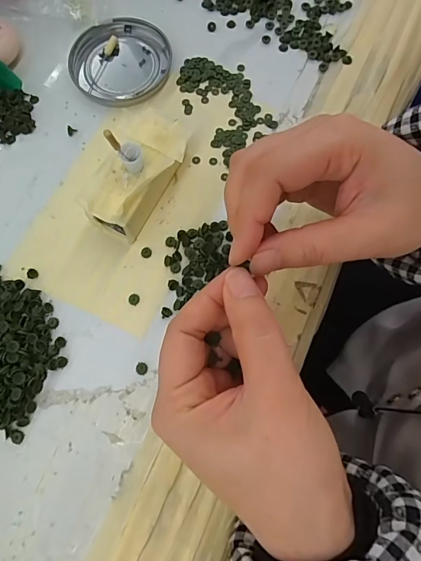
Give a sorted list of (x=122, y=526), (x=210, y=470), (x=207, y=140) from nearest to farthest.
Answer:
(x=210, y=470), (x=122, y=526), (x=207, y=140)

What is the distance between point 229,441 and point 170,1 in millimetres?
338

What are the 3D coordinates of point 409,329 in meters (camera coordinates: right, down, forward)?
(0.172, 0.041, 0.365)

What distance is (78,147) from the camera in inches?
11.16

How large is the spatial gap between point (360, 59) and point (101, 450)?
326mm

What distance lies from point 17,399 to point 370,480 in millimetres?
193

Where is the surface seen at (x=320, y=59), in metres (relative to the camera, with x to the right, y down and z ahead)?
(0.086, -0.173, 0.302)

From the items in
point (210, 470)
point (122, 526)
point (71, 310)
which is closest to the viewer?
point (210, 470)

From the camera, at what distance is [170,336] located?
187mm

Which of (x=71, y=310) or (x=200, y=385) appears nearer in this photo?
(x=200, y=385)

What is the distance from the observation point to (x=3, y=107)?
0.928ft

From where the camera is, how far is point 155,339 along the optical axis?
10.03 inches

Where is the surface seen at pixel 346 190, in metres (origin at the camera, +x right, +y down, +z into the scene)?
(0.063, -0.043, 0.188)

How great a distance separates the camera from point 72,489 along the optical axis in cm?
23.4

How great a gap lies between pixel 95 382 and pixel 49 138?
182 mm

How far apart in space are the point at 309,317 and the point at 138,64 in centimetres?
23.2

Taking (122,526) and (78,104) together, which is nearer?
(122,526)

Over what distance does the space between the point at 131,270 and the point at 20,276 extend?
0.075 m

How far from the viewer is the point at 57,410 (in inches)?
9.59

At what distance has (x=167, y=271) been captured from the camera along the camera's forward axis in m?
0.263

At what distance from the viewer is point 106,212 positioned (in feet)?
0.776

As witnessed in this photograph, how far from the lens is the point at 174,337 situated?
18.6cm

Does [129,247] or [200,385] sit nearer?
[200,385]
